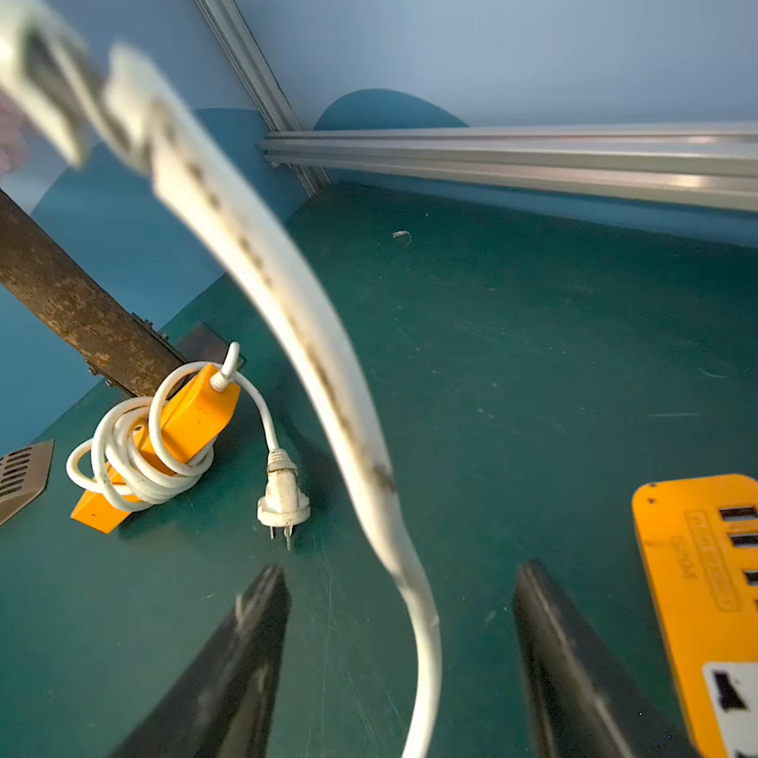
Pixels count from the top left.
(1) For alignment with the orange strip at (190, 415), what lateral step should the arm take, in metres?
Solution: 0.153 metres to the left
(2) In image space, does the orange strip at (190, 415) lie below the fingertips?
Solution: no
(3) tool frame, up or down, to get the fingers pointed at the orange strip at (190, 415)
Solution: down
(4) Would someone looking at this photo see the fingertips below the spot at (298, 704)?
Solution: no
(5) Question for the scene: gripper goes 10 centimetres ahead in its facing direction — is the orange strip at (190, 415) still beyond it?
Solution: yes
